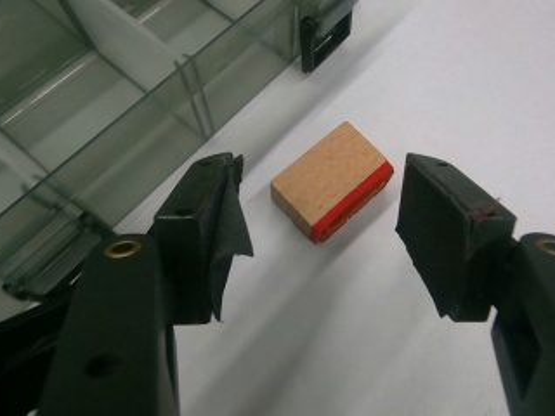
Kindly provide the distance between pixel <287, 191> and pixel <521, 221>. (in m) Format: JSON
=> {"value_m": 0.087}
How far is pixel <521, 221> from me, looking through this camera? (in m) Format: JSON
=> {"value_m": 0.132}
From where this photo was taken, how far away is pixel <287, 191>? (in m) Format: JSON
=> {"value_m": 0.120}
